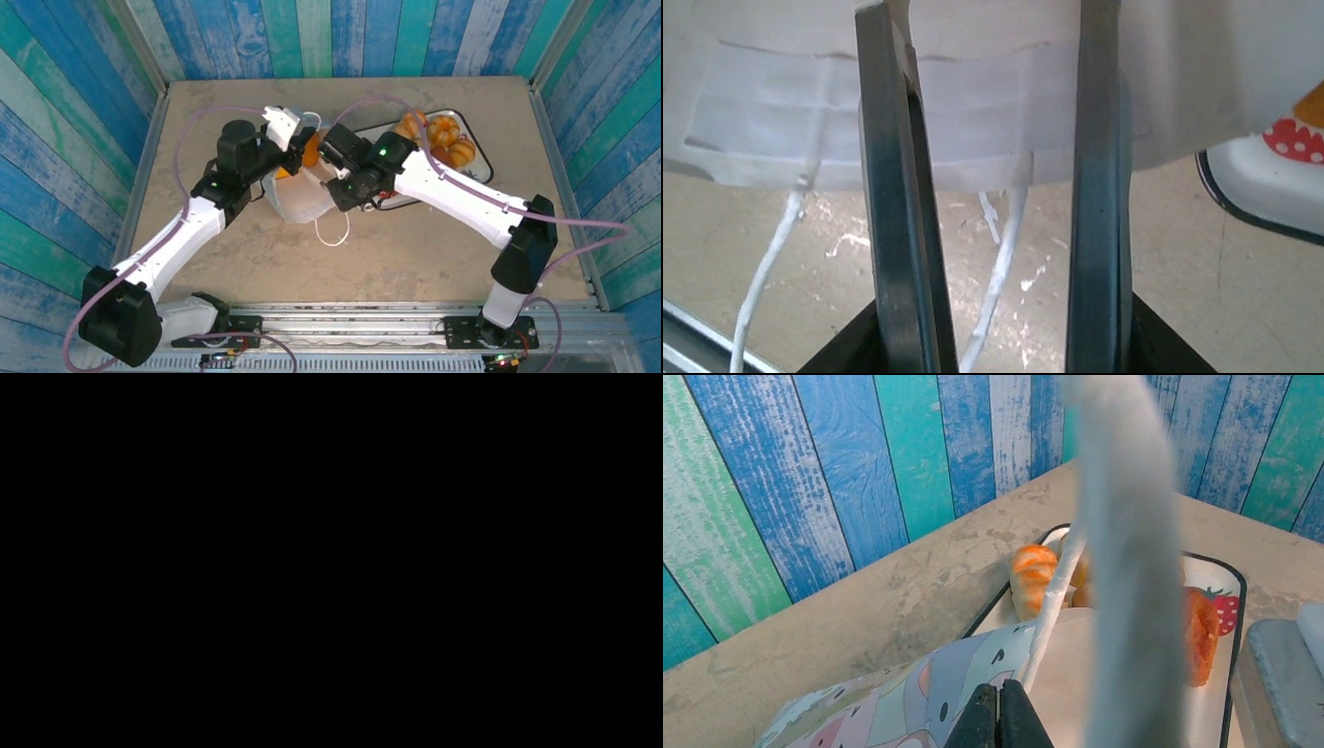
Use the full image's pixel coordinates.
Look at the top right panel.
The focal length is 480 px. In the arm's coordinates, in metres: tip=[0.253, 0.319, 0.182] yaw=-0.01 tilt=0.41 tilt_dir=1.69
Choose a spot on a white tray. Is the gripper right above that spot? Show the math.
White tray: at (1299, 183)
Where the gripper would land: (1024, 187)
Gap right in the image: about 0.145 m
Gap up in the image: about 0.000 m
Image right, in the arm's axes = (cos(yaw), sin(yaw)) = (cos(-0.01), sin(-0.01)) = (1.000, -0.010)
Image up, in the arm's axes = (-sin(yaw), cos(yaw)) = (0.010, 1.000)
Move = gap right * image right + gap up * image up = 0.145 * (1.000, -0.010) + 0.000 * (0.010, 1.000) = (0.145, -0.001) m
New position = tip + move = (0.253, 0.319) + (0.145, -0.001) = (0.398, 0.318) m
Distance to move = sqrt(0.145^2 + (-0.001)^2) = 0.145 m
Lined up (within 0.02 m)? 0.145 >= 0.02, so no
